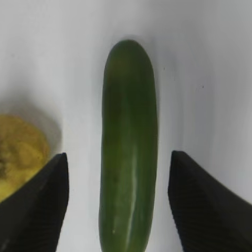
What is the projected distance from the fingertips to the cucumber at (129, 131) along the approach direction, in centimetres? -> 6 centimetres
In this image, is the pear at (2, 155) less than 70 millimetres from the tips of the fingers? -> No
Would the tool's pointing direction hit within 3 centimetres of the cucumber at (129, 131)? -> Yes
